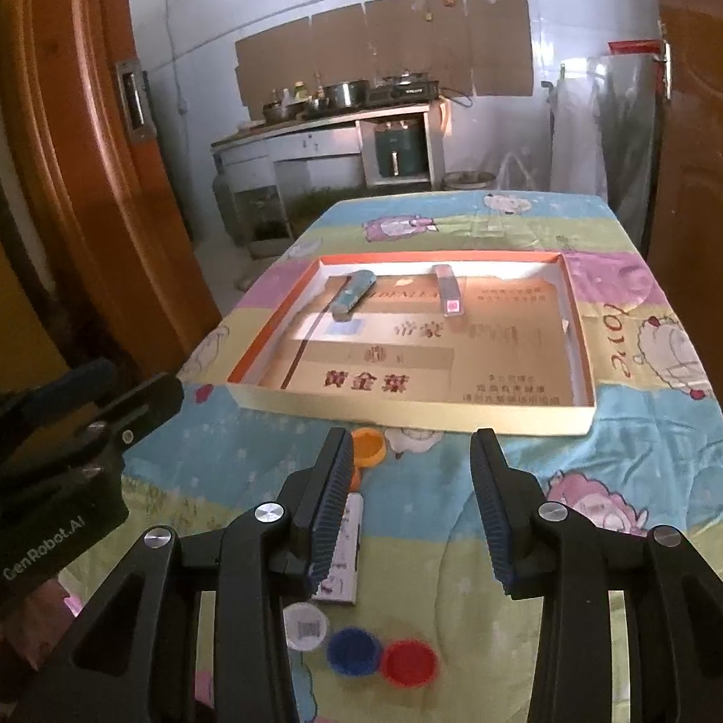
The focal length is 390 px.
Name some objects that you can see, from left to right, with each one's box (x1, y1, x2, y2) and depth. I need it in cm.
white rectangular box: [227, 251, 595, 436]; 32.7 cm
metal cooking pot: [262, 101, 306, 125]; 167.0 cm
white bottle cap: [282, 602, 328, 652]; 17.4 cm
metal cooking pot: [304, 96, 331, 117]; 156.9 cm
metal cooking pot: [323, 80, 370, 113]; 157.7 cm
blue bottle cap: [326, 627, 383, 677]; 15.6 cm
orange plastic ring: [351, 427, 387, 469]; 26.7 cm
red bottle cap: [381, 639, 438, 689]; 15.0 cm

